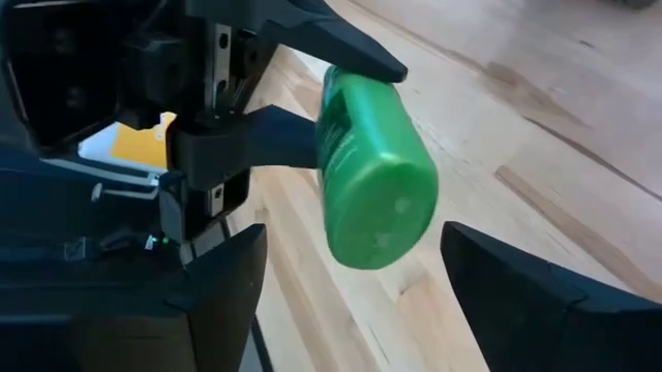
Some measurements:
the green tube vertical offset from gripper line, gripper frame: 33 mm up
